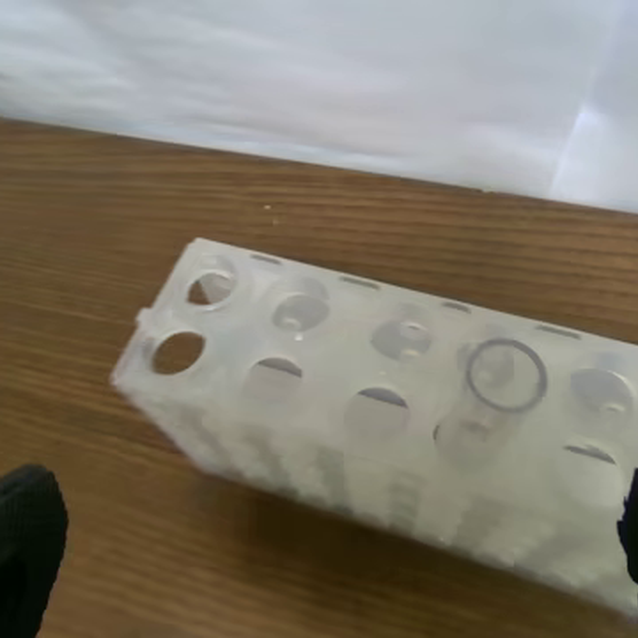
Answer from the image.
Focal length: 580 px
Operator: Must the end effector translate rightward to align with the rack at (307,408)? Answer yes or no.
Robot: no
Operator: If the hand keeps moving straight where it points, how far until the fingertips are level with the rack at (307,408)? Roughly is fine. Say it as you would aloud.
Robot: six centimetres
